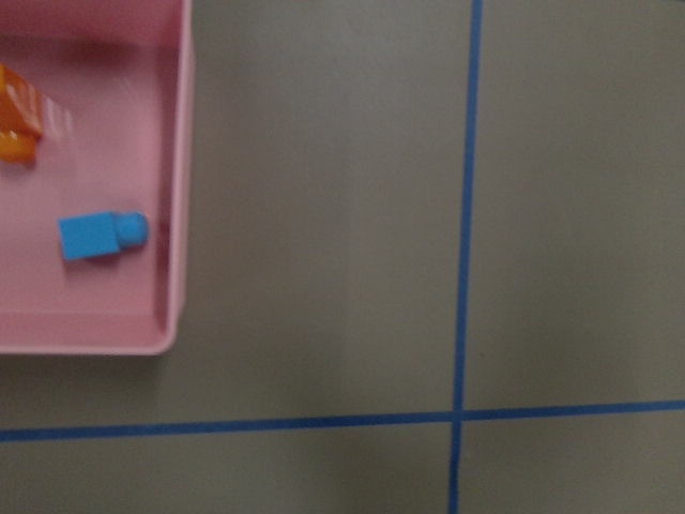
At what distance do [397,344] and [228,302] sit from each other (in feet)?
0.499

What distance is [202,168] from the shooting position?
0.408 meters

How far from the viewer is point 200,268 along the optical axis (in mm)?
410

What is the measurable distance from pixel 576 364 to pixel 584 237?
0.122m

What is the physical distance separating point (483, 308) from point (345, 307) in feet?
0.422

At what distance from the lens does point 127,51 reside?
0.396m

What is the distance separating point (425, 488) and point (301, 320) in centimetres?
19.3

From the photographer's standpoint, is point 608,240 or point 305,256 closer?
point 305,256

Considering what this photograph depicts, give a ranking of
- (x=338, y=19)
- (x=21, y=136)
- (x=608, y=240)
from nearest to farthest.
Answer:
1. (x=21, y=136)
2. (x=338, y=19)
3. (x=608, y=240)

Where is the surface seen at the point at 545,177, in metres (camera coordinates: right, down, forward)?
(0.187, -0.073, 0.460)

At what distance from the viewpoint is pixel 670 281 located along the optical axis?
0.487 meters

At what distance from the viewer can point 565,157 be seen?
1.519ft

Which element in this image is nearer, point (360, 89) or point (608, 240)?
point (360, 89)

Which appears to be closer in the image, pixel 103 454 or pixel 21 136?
pixel 21 136

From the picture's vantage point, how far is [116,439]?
1.325 ft

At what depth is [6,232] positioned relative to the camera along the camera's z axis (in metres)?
0.385

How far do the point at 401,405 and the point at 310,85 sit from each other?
0.956 feet

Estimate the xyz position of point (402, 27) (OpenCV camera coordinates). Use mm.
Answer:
(52, -200, 433)

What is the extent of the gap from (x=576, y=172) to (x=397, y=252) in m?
0.189

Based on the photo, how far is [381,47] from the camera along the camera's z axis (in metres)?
0.430

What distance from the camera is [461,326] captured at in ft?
1.479

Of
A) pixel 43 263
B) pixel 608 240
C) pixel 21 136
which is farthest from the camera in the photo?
pixel 608 240

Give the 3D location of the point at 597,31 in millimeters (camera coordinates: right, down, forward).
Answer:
(239, -211, 465)
